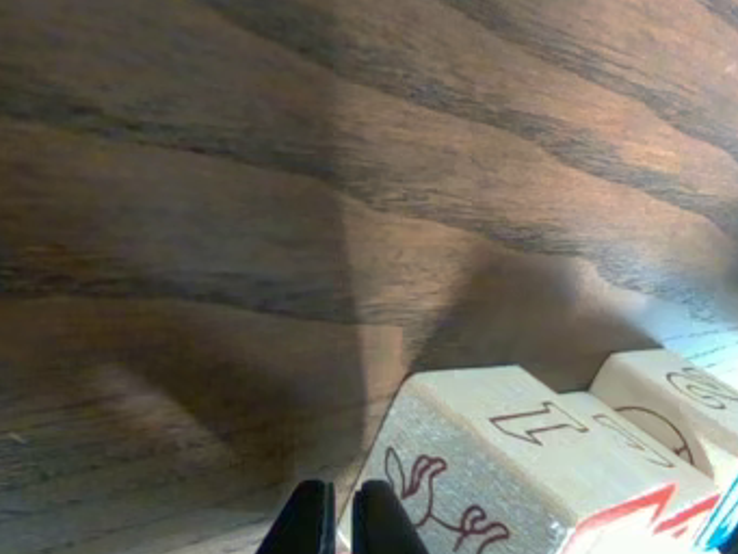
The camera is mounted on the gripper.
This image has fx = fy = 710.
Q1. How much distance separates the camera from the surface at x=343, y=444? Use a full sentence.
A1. The surface at x=343, y=444 appears at a camera distance of 99 mm.

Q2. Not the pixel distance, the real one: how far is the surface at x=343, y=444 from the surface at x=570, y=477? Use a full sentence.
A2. The distance of the surface at x=343, y=444 from the surface at x=570, y=477 is about 30 mm.

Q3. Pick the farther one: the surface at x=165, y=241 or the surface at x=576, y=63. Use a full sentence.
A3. Depth comparison of the surface at x=165, y=241 and the surface at x=576, y=63: the farther is the surface at x=576, y=63.

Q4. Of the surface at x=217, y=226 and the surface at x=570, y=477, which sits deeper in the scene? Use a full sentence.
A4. Depth comparison of the surface at x=217, y=226 and the surface at x=570, y=477: the farther is the surface at x=570, y=477.

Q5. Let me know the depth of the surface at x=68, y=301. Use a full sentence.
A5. In this image, the depth of the surface at x=68, y=301 is roughly 60 mm.

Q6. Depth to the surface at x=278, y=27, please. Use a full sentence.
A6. The surface at x=278, y=27 lies at roughly 61 mm from the camera.

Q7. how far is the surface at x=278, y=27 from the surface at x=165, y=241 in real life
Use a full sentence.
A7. Taking depth into account, the surface at x=165, y=241 and the surface at x=278, y=27 are 22 mm apart.

